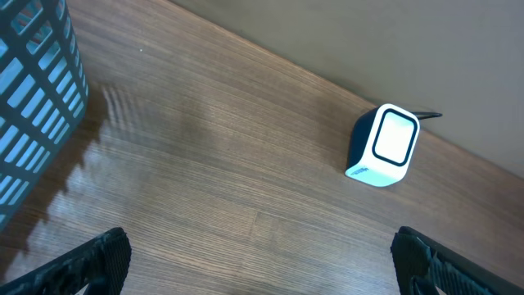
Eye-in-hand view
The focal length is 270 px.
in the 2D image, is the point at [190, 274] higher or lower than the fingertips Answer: In the 2D image, the point at [190, 274] appears lower than the fingertips.
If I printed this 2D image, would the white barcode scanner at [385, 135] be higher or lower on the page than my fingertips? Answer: The white barcode scanner at [385, 135] is higher in the 2D image.
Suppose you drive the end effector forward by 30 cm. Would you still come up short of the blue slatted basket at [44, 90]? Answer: no
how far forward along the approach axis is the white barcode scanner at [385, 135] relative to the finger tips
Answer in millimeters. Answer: Roughly 321 mm ahead of the tips.
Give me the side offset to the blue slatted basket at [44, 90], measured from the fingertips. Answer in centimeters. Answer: From here, 19.1 cm left.
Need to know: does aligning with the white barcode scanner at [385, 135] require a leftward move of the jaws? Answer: no
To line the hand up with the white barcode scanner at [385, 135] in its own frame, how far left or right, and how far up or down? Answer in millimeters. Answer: The gripper should go 197 mm right and 97 mm down.
